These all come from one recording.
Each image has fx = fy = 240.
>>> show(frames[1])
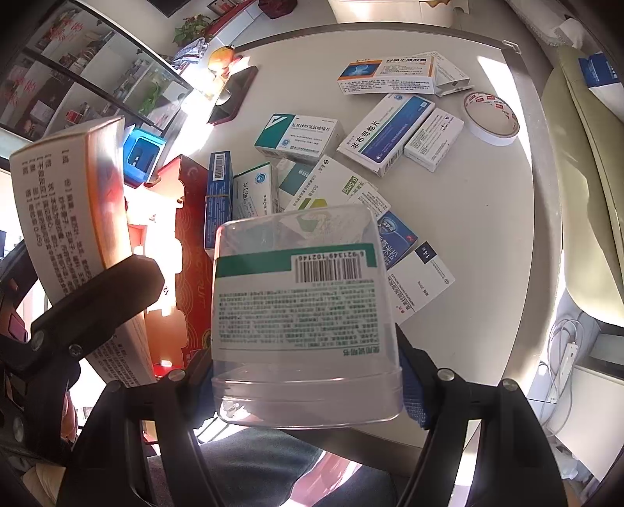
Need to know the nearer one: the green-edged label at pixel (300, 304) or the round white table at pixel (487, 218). the green-edged label
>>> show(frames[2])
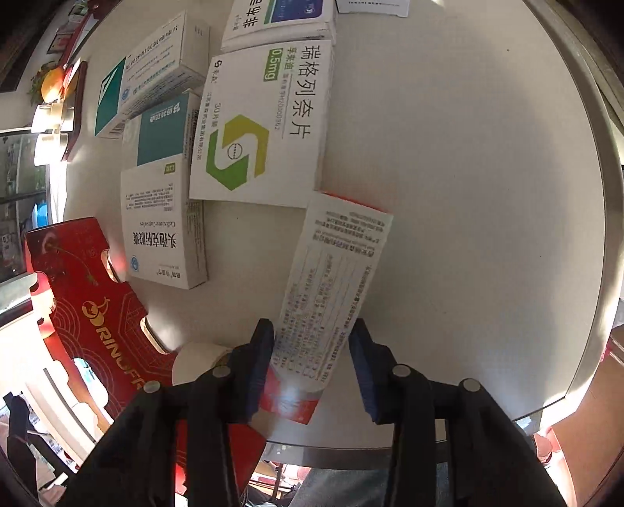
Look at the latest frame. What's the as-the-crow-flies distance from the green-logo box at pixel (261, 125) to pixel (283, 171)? roughly 2.7 cm
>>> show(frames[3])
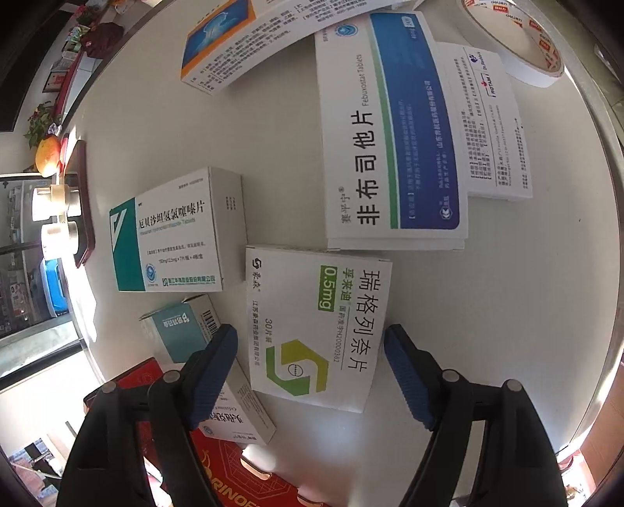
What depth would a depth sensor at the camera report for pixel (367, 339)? roughly 11.3 cm
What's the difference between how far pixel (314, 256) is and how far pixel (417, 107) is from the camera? roughly 3.4 cm
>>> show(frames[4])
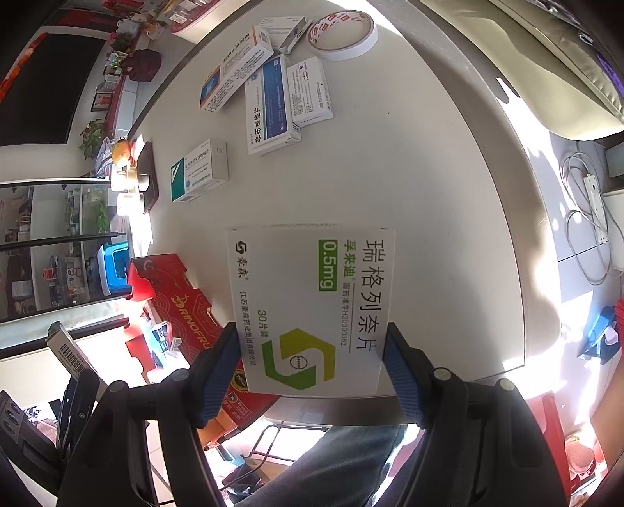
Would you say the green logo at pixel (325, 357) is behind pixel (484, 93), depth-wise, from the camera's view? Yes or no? no
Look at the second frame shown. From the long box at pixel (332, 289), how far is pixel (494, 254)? roughly 9.8 cm
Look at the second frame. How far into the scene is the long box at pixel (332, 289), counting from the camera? roughly 10.5 cm
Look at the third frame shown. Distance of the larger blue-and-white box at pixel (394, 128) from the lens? roughly 8.2 cm
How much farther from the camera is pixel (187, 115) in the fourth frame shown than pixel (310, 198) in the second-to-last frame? 24.8 cm
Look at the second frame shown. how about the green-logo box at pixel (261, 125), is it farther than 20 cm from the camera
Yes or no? no
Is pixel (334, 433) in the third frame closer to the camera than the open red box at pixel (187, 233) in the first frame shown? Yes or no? yes
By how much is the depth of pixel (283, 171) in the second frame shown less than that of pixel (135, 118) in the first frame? 113.3 cm
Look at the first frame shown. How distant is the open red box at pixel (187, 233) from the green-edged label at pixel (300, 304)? roughly 25.6 cm
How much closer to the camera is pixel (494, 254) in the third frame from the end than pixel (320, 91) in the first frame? 24.7 cm
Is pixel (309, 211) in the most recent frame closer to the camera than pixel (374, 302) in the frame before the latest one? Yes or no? no
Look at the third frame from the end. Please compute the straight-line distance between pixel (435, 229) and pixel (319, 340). roughly 8.3 cm
